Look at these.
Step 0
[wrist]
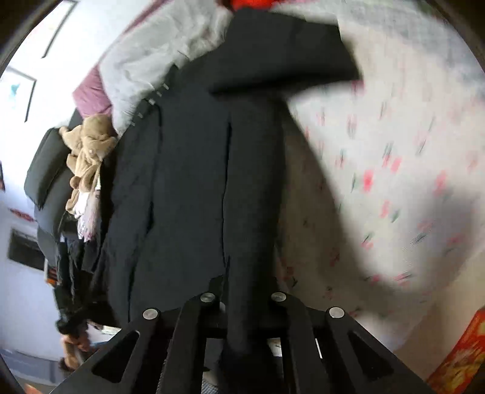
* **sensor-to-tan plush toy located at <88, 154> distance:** 767 millimetres
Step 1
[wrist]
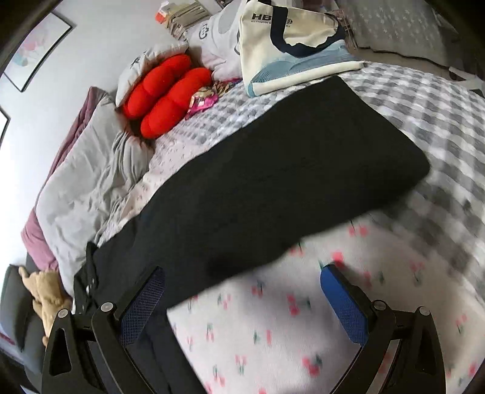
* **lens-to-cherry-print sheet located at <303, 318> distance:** 99 millimetres
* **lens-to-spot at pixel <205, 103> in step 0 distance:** 319 millimetres
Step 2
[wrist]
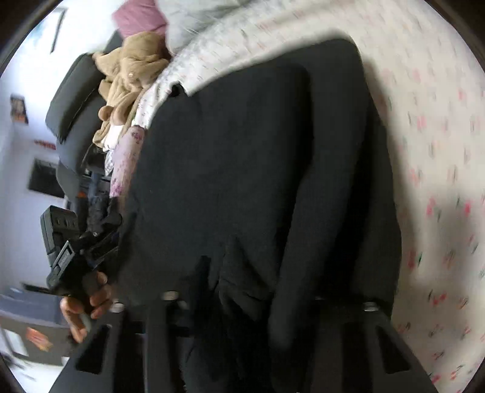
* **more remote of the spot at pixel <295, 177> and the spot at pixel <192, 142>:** The spot at pixel <192, 142>
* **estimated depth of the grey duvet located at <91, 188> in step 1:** 601 millimetres
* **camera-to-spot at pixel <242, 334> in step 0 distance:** 71 millimetres
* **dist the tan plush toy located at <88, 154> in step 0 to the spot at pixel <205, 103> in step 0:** 928 millimetres
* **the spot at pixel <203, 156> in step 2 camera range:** 178 millimetres
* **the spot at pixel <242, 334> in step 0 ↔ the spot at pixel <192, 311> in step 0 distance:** 24 millimetres
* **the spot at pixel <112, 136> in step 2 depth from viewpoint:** 679 millimetres
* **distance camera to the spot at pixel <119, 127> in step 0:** 765 millimetres
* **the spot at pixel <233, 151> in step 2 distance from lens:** 157 millimetres
